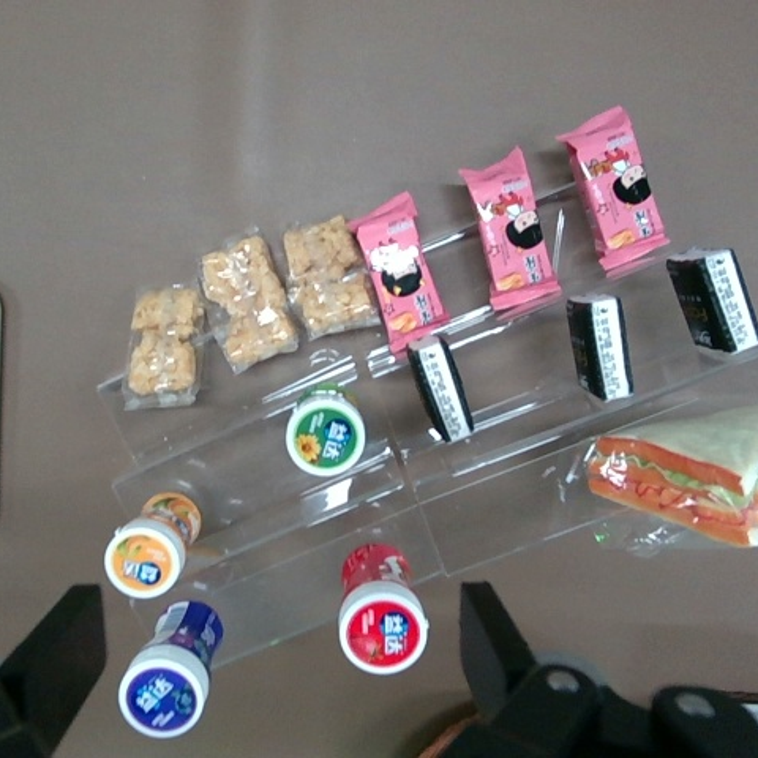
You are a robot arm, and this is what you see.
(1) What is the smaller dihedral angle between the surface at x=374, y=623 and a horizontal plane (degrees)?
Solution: 5 degrees
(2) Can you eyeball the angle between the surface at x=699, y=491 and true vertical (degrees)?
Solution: 23 degrees
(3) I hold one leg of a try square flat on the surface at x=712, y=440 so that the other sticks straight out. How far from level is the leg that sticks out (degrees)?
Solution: 5 degrees
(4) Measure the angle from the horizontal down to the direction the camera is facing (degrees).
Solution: 82 degrees
